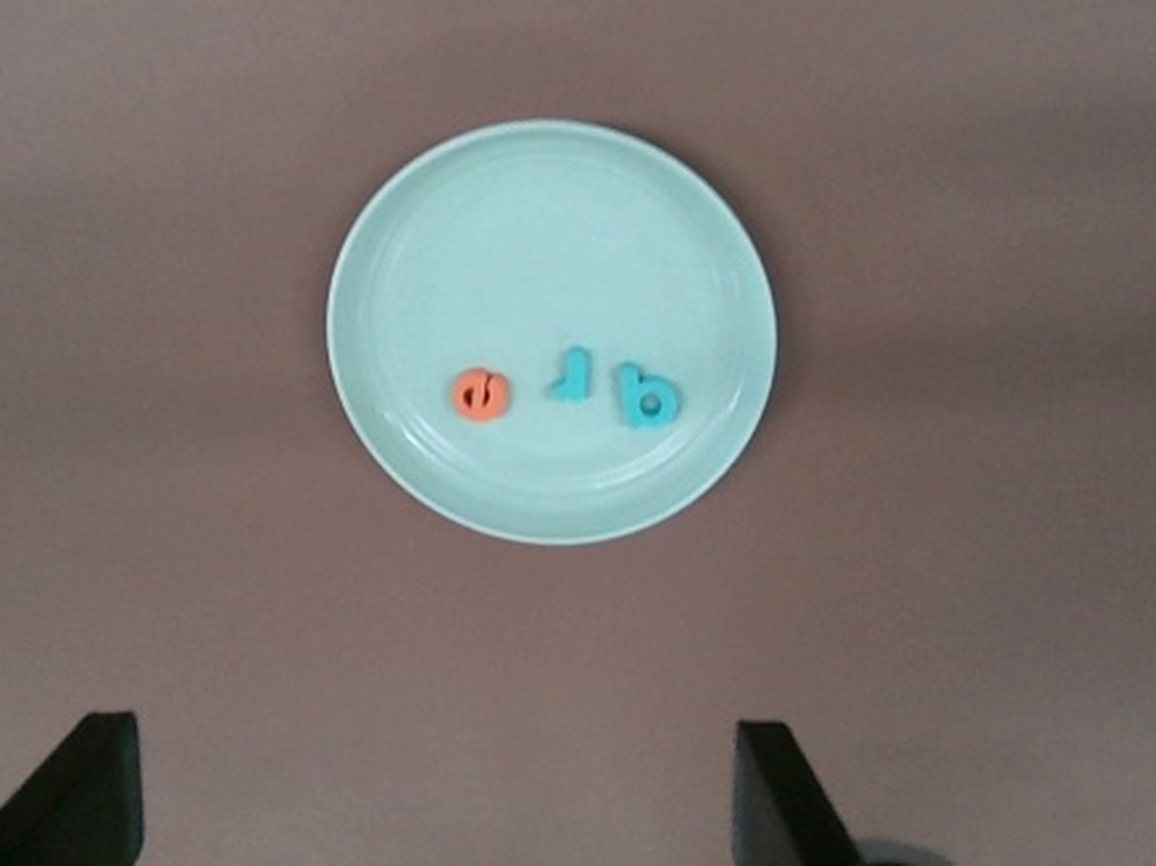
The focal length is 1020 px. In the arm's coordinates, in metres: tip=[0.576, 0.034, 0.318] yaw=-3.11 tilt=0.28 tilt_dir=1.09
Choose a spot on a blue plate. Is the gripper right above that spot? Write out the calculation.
Blue plate: pixel (551, 261)
Where the gripper would land: (580, 261)
Gap right in the image ≈ -0.013 m
Gap up in the image ≈ -0.001 m
Image right, in the arm's axes = (cos(yaw), sin(yaw)) = (cos(-3.11), sin(-3.11)) = (-1.000, -0.032)
Image up, in the arm's axes = (-sin(yaw), cos(yaw)) = (0.032, -1.000)
Move = gap right · image right + gap up · image up = -0.013 · (-1.000, -0.032) + (-0.001) · (0.032, -1.000) = (0.013, 0.001) m
Goal = tip + move = (0.576, 0.034) + (0.013, 0.001) = (0.589, 0.035) m
Length of the move = √(0.013² + 0.001²) = 0.013 m
Lined up (within 0.02 m)? 0.013 < 0.02, so yes
